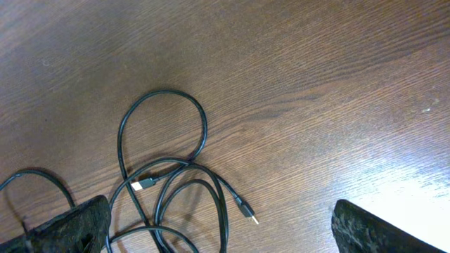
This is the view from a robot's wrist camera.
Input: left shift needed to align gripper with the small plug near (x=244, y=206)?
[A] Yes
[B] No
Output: [B] No
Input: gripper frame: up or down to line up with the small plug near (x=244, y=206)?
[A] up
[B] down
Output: [B] down
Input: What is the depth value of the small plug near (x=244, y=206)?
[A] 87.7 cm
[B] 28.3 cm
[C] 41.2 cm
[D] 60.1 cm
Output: [B] 28.3 cm
